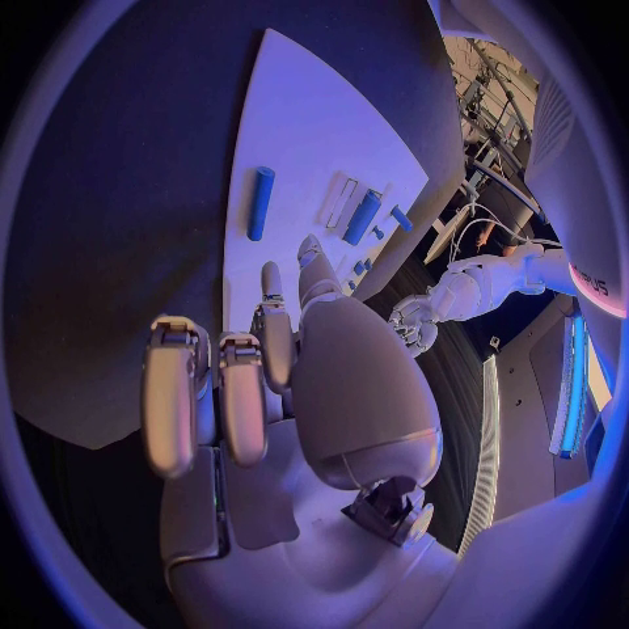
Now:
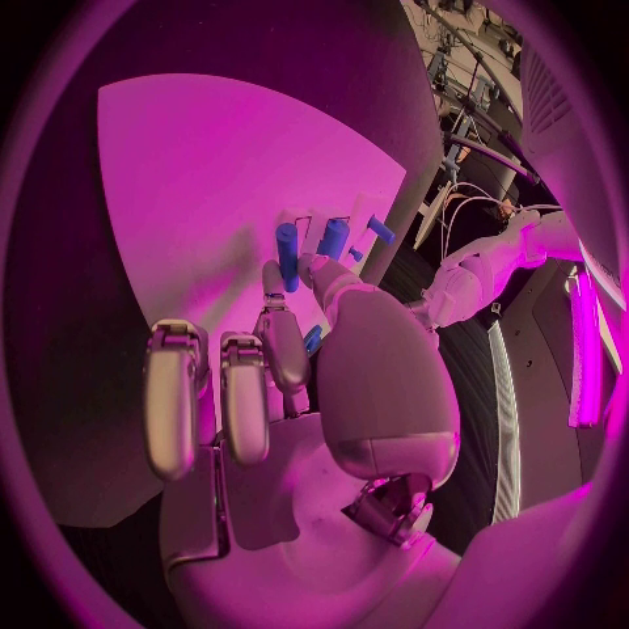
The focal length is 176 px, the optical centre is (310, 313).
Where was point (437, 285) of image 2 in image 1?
[441, 282]
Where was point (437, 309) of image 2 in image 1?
[438, 301]
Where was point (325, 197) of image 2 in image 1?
[367, 174]
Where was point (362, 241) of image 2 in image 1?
[385, 224]
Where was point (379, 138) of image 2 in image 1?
[411, 143]
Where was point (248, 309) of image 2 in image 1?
[294, 241]
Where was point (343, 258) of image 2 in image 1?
[367, 234]
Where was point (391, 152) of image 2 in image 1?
[418, 158]
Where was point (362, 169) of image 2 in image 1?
[395, 163]
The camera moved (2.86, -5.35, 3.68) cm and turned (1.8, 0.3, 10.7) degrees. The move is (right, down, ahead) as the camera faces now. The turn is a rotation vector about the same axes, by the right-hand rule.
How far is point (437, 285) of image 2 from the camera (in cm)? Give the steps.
Match in image 1: (441, 282)
Lens distortion: too large to triangulate
Depth ≈ 31.5 cm
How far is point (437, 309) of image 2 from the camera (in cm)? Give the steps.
Match in image 1: (438, 301)
Lens distortion: too large to triangulate
Depth ≈ 28.9 cm
